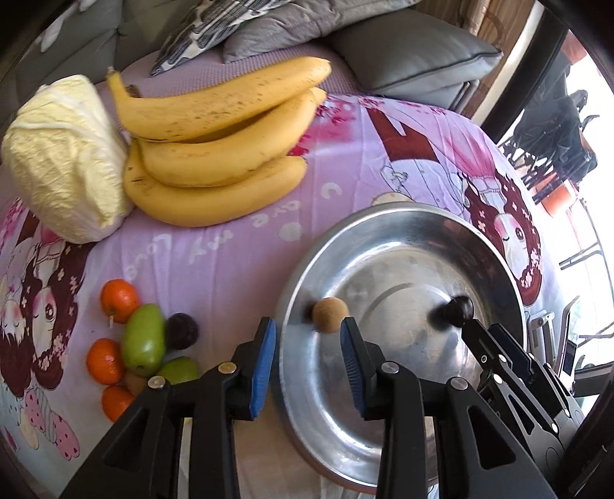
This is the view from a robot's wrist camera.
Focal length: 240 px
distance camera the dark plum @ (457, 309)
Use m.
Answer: 0.164 m
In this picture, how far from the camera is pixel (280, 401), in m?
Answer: 0.125 m
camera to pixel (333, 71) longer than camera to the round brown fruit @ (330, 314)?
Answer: yes
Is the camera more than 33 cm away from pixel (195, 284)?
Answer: no
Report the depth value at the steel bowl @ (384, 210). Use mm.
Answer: 173 mm
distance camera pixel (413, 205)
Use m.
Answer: 0.177 m
